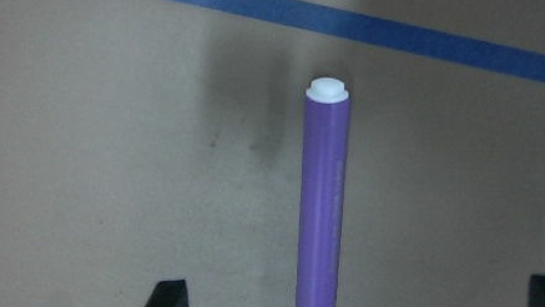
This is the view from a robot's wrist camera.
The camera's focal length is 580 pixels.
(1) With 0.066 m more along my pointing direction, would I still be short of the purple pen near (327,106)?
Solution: no
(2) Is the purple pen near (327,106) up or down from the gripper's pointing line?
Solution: up
